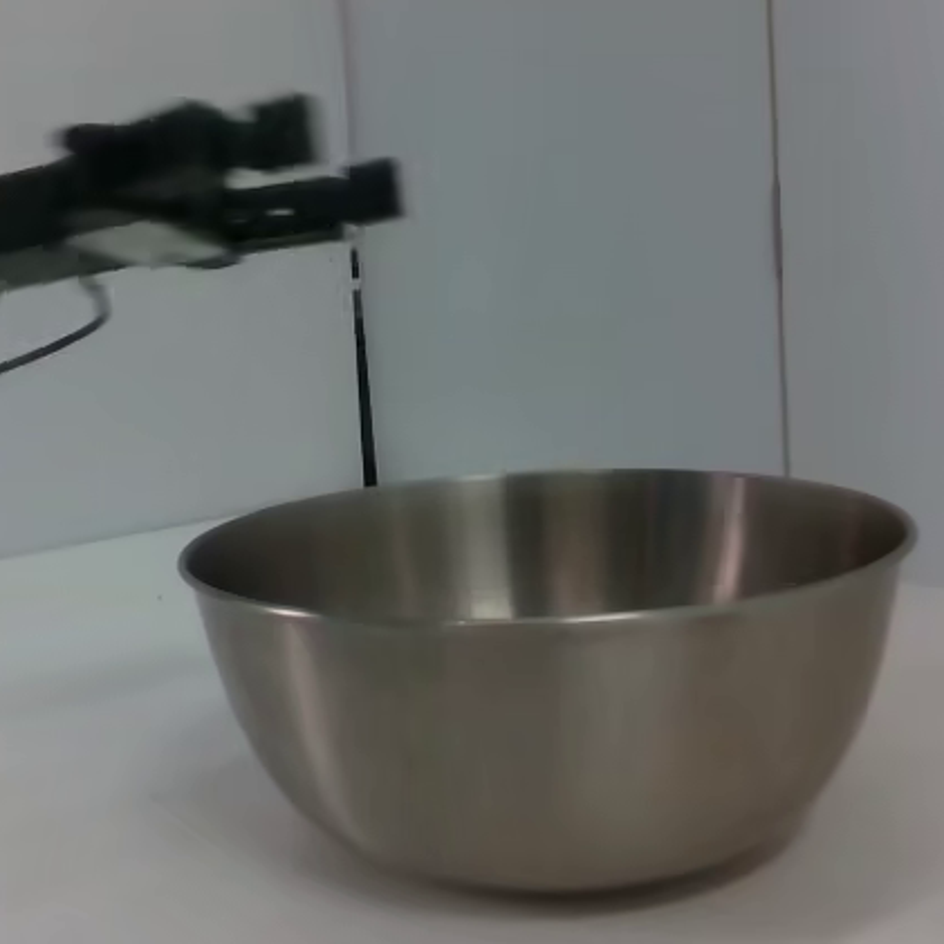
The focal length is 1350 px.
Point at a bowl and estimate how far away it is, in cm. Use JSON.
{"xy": [530, 680], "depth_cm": 32.1}
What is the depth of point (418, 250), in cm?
97.0
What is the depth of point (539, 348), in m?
0.878
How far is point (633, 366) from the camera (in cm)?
81.0
